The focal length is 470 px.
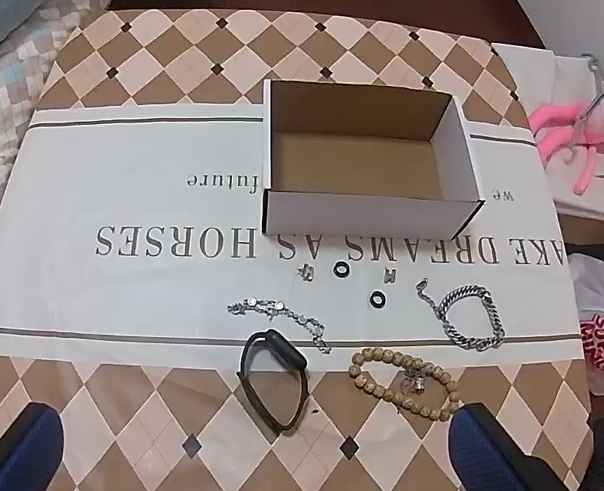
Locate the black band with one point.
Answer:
[273, 378]

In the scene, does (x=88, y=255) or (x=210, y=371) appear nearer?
(x=210, y=371)

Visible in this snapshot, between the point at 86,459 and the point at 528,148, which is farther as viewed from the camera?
the point at 528,148

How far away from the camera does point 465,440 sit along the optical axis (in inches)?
4.03

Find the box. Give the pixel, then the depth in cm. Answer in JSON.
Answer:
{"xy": [368, 155], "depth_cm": 45.4}

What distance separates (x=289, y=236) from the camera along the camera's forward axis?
40.9 cm

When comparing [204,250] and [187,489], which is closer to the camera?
[187,489]

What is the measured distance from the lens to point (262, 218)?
1.267 ft

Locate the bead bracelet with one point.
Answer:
(403, 374)

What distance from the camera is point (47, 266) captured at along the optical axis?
372mm

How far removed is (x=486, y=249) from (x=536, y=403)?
151 millimetres

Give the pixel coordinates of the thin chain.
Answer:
[279,310]

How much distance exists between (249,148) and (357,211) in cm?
13.6

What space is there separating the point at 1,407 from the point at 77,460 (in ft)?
0.271

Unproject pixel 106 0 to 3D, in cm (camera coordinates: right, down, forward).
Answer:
(-28.8, -38.2, 60.5)

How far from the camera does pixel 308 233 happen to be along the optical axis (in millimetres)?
406

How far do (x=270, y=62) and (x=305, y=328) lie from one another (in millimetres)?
302

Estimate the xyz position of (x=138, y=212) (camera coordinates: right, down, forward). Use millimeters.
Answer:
(-146, -31, 404)

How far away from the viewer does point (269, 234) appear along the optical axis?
1.338ft

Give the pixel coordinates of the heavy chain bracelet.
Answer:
(467, 315)

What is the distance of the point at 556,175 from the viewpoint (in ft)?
2.611

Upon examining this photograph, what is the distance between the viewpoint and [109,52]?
1.613ft
